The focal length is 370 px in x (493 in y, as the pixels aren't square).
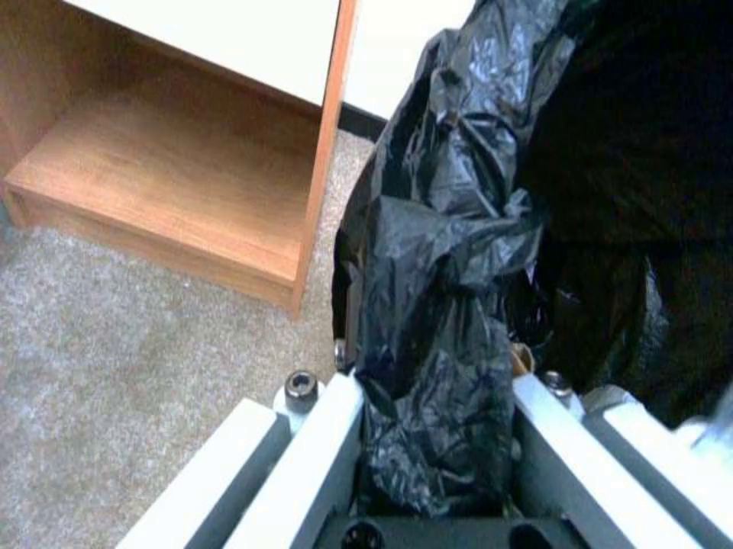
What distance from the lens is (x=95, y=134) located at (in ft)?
1.770

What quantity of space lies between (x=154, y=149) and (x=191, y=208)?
105 millimetres

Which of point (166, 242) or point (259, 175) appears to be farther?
point (259, 175)

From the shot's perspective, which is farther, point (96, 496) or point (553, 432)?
point (96, 496)

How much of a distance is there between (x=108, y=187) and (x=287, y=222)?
0.239 metres

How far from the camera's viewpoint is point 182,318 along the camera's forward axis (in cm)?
51.8

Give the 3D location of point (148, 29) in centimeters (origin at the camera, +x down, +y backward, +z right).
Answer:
(-16.0, -32.5, -18.9)

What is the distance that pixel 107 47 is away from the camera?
1.945ft

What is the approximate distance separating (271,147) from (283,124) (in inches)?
2.25

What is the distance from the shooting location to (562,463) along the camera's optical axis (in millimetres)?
72

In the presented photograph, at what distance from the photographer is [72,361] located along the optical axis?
45.5cm

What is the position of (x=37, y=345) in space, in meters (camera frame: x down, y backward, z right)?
(0.065, -0.453, -0.398)

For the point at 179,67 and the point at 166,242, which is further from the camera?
the point at 179,67

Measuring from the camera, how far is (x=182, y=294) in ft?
1.754

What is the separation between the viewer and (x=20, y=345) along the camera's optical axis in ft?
1.469

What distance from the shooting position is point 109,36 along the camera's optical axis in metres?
0.594

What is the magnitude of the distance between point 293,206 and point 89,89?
342mm

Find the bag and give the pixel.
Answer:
[443, 229]
